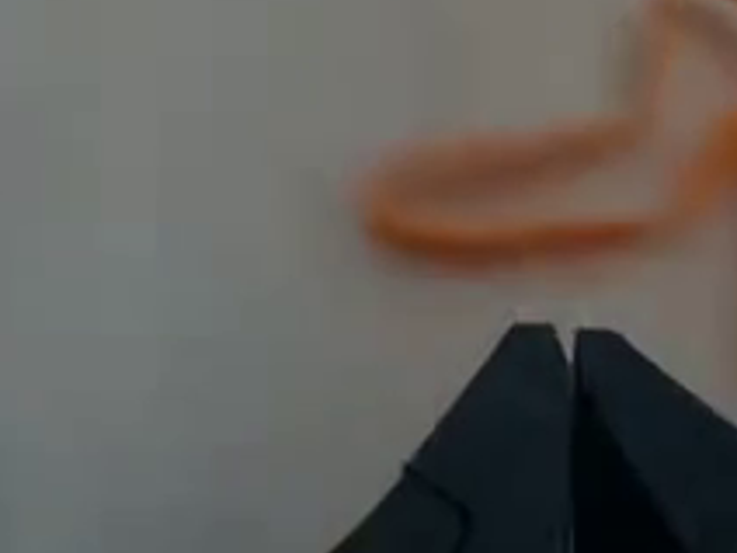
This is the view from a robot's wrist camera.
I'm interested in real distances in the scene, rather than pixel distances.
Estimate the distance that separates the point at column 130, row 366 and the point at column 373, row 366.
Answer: That's roughly 27 millimeters.
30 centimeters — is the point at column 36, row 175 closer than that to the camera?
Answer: yes
